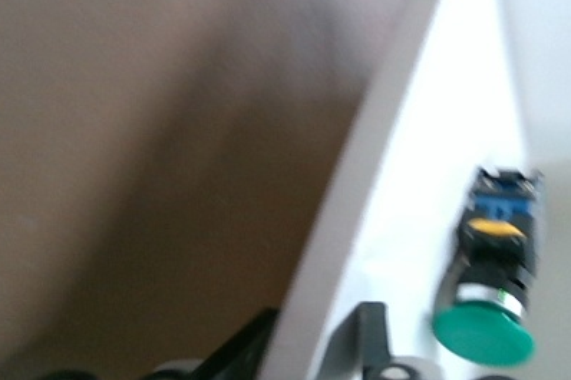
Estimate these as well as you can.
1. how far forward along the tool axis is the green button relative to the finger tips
0.04 m
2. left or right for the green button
right
